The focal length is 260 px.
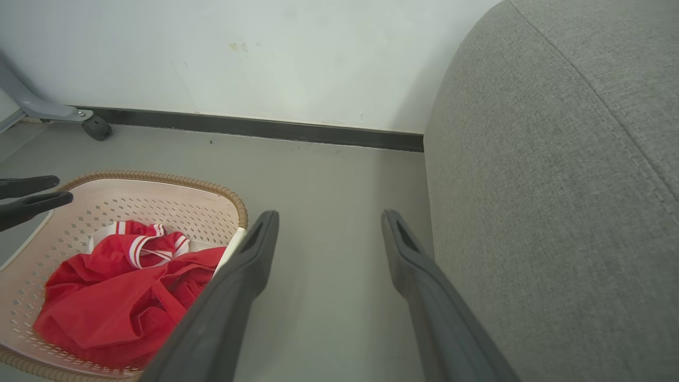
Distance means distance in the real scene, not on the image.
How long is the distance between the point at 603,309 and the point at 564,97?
0.423 ft

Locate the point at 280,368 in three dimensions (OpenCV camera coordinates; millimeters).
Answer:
(-79, 209, 343)

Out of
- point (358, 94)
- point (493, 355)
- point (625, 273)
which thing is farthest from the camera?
point (358, 94)

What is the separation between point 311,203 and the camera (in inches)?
19.47

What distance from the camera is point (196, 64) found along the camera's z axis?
494 millimetres

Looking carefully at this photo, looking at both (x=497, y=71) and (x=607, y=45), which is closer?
(x=607, y=45)

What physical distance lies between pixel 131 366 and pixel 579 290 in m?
0.393

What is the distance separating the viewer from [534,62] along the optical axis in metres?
0.189

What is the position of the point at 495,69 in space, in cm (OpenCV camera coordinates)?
(14.5, -13.4, 23.3)

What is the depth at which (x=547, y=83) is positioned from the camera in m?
0.172

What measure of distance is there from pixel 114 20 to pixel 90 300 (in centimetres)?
49.5

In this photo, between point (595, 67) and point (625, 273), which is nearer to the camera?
point (625, 273)

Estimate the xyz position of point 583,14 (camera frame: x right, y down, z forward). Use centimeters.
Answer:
(18.9, -15.4, 18.3)

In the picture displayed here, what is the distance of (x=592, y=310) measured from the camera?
110 millimetres

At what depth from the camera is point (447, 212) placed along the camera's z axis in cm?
28.3

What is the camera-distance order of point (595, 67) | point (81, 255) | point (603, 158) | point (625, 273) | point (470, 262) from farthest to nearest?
point (81, 255) > point (470, 262) > point (595, 67) > point (603, 158) > point (625, 273)

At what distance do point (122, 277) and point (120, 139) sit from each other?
0.457 metres

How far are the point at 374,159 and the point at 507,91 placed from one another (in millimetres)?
351

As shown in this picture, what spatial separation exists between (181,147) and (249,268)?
0.638 meters

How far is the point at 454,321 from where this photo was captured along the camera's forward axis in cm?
6.2

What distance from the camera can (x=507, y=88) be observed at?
20.9 centimetres

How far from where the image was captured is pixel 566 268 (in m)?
0.126
